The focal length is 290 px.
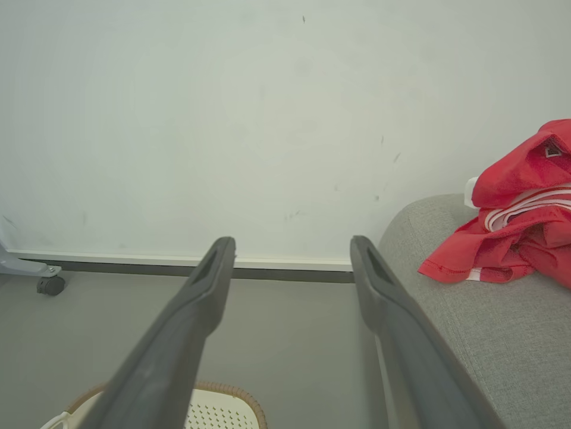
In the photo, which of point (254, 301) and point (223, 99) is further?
point (254, 301)

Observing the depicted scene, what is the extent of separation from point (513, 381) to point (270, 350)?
19.13 inches

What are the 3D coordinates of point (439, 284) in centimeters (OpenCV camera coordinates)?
(17.4, 7.9, 31.0)

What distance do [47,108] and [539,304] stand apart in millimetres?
909

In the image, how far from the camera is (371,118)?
552 millimetres

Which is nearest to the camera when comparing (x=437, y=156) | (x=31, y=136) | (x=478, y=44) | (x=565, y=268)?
(x=565, y=268)

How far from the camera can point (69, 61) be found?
600 mm

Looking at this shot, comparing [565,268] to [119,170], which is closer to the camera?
[565,268]

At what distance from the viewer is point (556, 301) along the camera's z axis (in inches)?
9.31

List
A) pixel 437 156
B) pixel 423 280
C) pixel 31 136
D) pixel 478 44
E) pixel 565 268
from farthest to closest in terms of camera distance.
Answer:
pixel 31 136 → pixel 437 156 → pixel 478 44 → pixel 423 280 → pixel 565 268

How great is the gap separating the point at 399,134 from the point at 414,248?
0.268 meters

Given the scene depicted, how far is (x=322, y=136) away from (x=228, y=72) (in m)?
0.210

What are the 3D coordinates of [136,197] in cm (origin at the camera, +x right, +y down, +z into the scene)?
(-36.1, -4.0, 72.4)

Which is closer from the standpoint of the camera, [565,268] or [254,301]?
[565,268]

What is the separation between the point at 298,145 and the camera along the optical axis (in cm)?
60.0

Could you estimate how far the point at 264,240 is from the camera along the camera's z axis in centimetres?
72.2

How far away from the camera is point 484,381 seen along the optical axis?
213 millimetres

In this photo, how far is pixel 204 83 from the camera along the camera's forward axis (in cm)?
57.6

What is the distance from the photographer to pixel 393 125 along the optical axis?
551 millimetres

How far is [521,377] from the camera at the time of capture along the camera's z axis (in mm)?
199

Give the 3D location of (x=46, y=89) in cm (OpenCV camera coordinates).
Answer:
(-50.1, -26.3, 63.4)

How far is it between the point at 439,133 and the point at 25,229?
1.087 meters

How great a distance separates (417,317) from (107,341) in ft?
2.582
